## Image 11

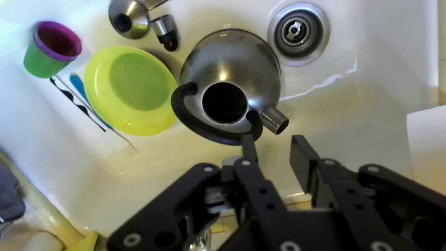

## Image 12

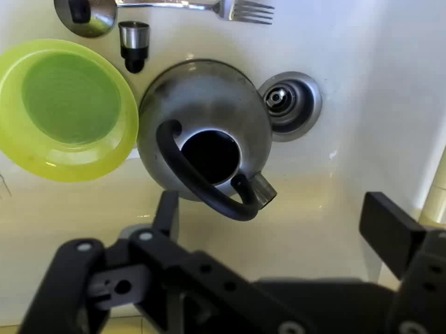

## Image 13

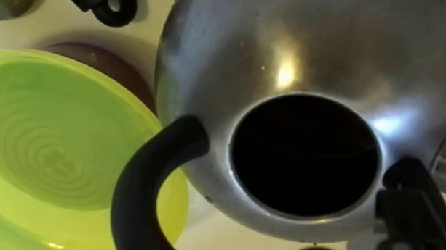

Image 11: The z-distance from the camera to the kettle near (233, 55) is 15.6 in.
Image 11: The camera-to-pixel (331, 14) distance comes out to 17.4 in.
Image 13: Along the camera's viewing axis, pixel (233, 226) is 18.2 in out.
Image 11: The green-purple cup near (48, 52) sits 17.9 in from the camera.
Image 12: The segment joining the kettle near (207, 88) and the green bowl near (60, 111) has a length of 7.5 in.
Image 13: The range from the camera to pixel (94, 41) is 15.5 in.
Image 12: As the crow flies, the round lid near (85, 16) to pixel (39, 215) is 13.1 in.
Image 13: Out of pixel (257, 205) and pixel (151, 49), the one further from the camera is pixel (151, 49).
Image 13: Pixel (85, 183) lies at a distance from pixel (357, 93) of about 9.1 in.
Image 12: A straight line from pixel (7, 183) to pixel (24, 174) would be 1.2 in long.
